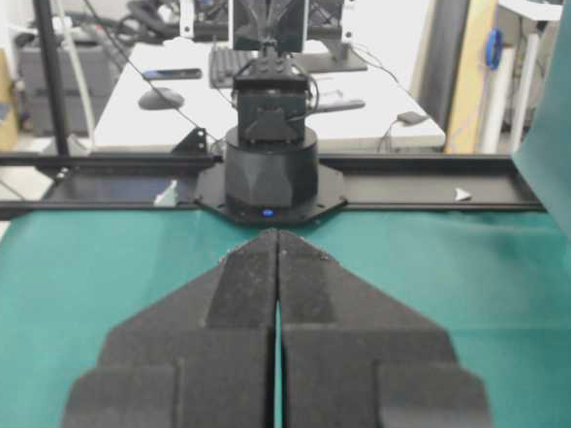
How much distance separates the camera from point <288, 137>? Report lengths in cm. Answer in a sentence. Answer: Point <288, 137> sits 75.0 centimeters from the camera.
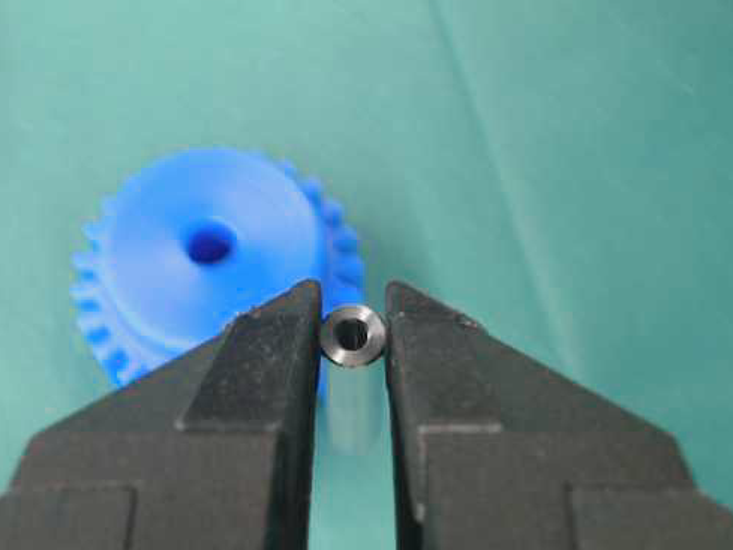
How much distance separates the camera from point <385, 201>? Report lengths in cm. Answer in a sentence. Answer: Point <385, 201> sits 31.1 centimeters from the camera.
